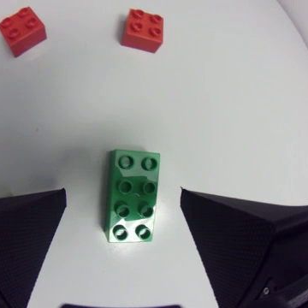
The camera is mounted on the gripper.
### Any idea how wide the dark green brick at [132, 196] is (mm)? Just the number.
32

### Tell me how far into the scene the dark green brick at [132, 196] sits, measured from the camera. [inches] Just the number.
4.8

